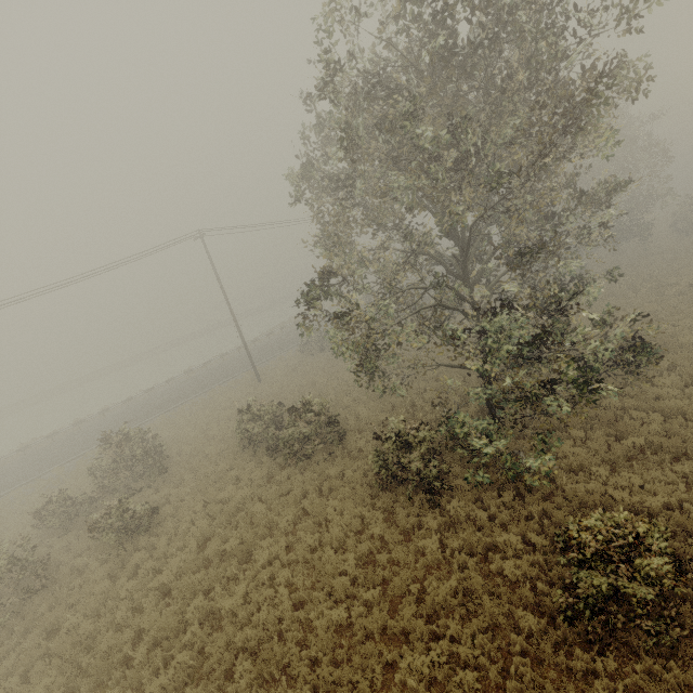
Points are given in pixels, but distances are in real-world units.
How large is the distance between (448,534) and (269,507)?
7279 mm

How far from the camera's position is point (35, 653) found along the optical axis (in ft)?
34.3

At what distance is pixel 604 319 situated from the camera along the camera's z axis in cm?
1077

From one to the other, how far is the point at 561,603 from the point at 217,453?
53.6 ft

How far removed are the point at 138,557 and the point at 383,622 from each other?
9.65 meters

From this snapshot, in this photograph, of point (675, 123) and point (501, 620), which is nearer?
point (501, 620)

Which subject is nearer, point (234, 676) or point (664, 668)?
point (664, 668)

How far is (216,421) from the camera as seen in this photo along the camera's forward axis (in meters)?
23.0

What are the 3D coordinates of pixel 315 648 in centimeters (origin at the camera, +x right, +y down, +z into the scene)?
(-73, 713, 820)

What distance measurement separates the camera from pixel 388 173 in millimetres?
9156

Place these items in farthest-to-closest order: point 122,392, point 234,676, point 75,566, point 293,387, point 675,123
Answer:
point 675,123 → point 122,392 → point 293,387 → point 75,566 → point 234,676

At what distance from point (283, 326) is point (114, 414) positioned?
1953 centimetres

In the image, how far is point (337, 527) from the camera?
11.5 meters

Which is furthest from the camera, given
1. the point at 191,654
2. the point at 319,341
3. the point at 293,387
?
the point at 319,341

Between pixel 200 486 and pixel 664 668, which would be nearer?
pixel 664 668

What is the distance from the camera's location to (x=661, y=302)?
19.5 meters

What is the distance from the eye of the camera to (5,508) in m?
20.0

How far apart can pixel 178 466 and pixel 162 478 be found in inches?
35.2

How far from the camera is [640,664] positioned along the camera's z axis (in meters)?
6.54

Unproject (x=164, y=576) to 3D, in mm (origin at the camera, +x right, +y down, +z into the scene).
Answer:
(-5969, 7528, 11336)

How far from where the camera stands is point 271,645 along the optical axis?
837 centimetres

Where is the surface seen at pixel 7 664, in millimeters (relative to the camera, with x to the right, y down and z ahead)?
(-10011, 9373, 10219)
